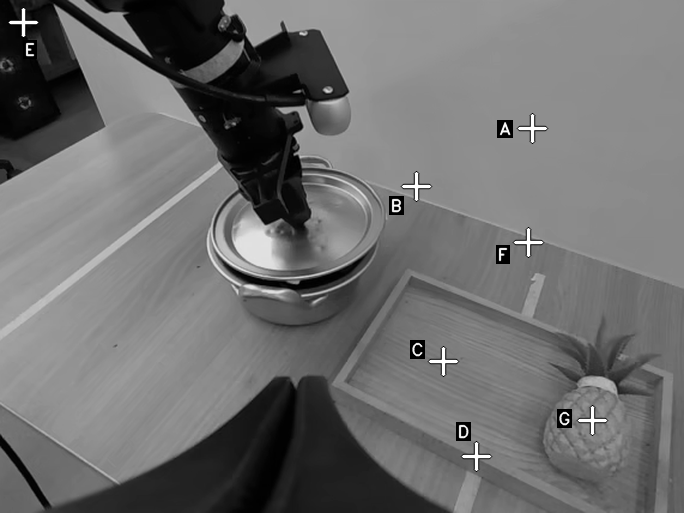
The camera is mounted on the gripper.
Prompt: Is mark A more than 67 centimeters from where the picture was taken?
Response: No

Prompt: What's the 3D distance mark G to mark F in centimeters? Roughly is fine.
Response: 27 centimeters

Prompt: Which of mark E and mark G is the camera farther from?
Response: Mark E

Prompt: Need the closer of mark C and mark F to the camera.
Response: Mark C

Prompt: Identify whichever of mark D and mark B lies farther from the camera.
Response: Mark B

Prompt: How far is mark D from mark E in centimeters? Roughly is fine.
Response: 259 centimeters

